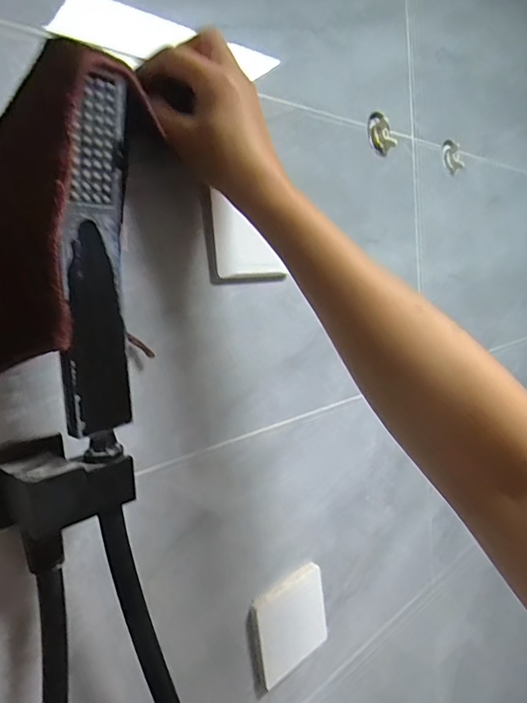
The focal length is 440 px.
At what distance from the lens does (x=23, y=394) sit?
0.921 ft

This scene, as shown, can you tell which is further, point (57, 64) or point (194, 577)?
point (194, 577)

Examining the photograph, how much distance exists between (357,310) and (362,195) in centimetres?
28.6

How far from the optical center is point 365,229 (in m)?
0.517

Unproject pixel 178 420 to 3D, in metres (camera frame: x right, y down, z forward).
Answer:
(-0.070, 0.057, 0.362)

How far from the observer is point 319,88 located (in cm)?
44.4

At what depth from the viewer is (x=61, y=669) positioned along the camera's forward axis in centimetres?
27.2

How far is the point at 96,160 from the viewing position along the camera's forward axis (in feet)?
0.756

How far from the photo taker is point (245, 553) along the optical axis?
1.356 ft

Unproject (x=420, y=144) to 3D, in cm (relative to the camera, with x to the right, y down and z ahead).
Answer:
(19.9, -26.3, 56.4)

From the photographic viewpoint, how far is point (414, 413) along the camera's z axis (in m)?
0.267

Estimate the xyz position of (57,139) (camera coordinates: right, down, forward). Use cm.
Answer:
(-9.2, -9.5, 19.8)

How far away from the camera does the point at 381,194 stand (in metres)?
0.527

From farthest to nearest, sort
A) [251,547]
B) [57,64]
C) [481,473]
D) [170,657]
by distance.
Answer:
[251,547] > [170,657] > [481,473] > [57,64]

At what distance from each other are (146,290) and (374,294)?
17.1cm

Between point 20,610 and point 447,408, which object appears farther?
point 20,610

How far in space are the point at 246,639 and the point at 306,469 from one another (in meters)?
0.164

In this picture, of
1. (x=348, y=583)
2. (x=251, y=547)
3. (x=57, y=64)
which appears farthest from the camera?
(x=348, y=583)

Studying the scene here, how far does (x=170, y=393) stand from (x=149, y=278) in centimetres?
9.2

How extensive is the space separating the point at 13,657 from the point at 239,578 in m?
0.187

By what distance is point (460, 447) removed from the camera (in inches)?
9.87

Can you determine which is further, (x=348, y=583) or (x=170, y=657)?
(x=348, y=583)

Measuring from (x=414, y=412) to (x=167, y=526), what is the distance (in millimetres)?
215
